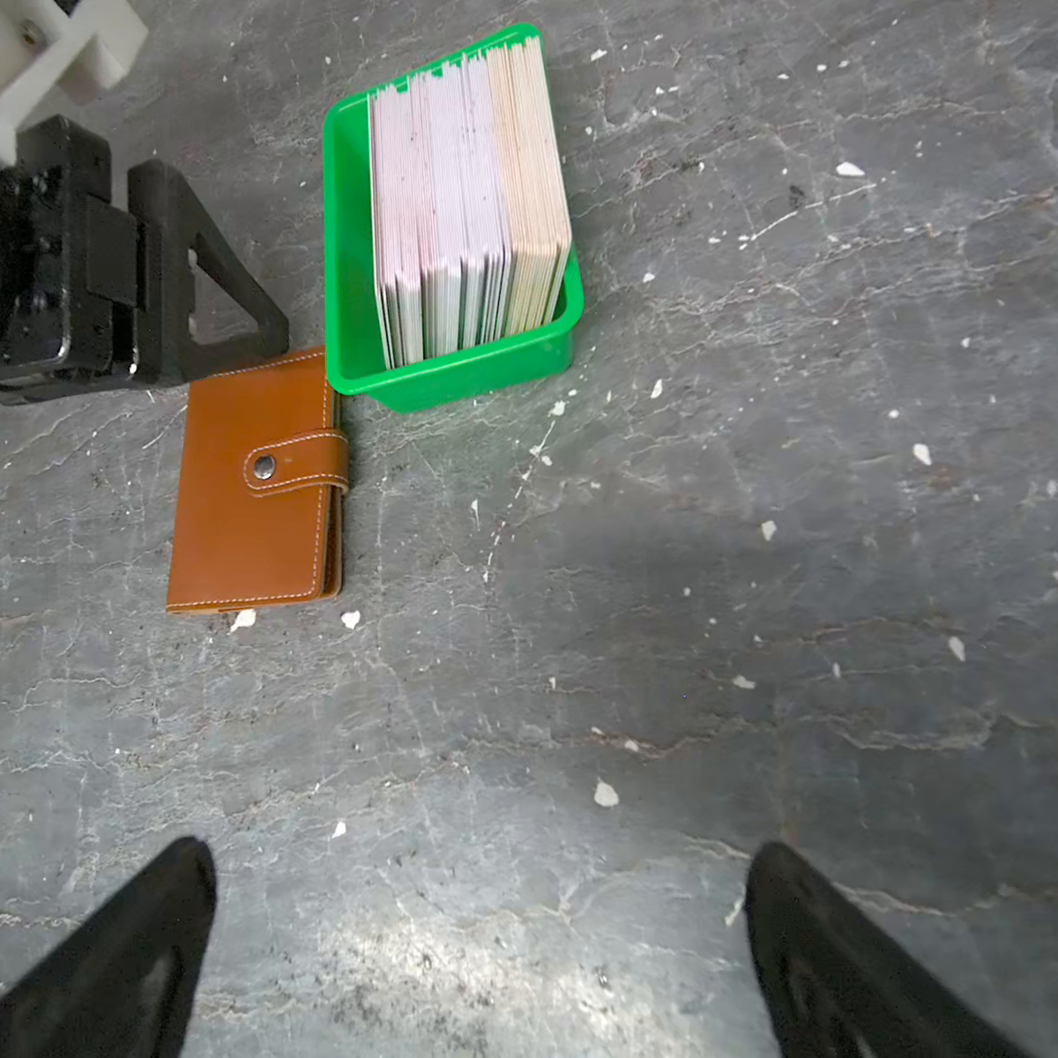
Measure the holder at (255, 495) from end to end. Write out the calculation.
Actual size: about 10.0 cm
Edge pixels: (253, 608), (268, 364)
Size in pixels = sqrt((268 - 253)^2 + (608 - 364)^2) = 244 px
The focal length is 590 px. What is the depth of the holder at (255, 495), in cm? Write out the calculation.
Distance = focal length * actual size / size in pixels = 590 * 10.0 / 244 = 24.2 cm
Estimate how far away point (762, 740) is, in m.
0.18
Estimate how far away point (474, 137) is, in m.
0.21
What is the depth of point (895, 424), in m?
0.19
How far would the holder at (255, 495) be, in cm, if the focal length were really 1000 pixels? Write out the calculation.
Distance = focal length * actual size / size in pixels = 1000 * 10.0 / 244 = 41.0 cm
